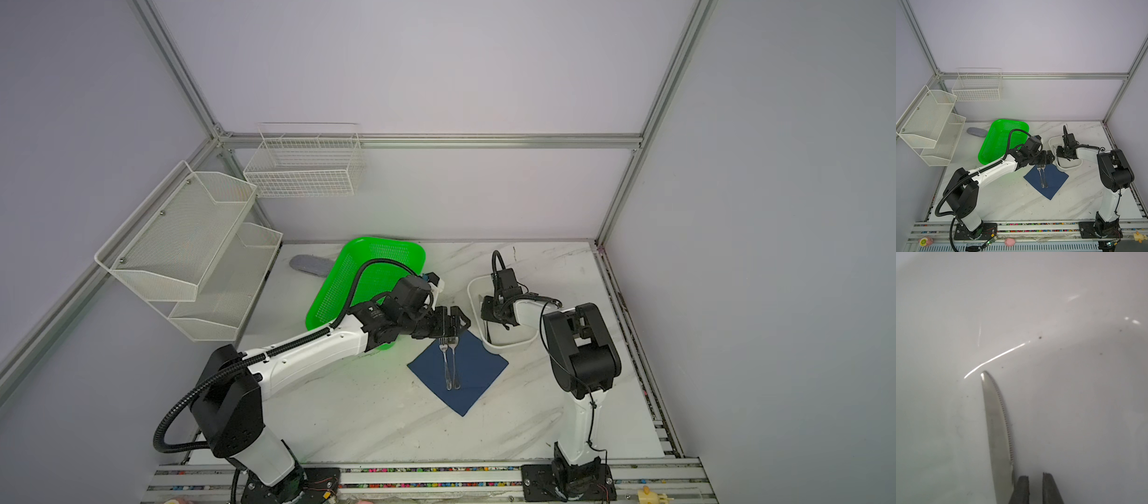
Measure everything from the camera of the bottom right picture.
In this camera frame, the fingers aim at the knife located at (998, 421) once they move up.
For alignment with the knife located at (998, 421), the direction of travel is left.
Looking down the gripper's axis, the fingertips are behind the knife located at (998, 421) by 23 millimeters.
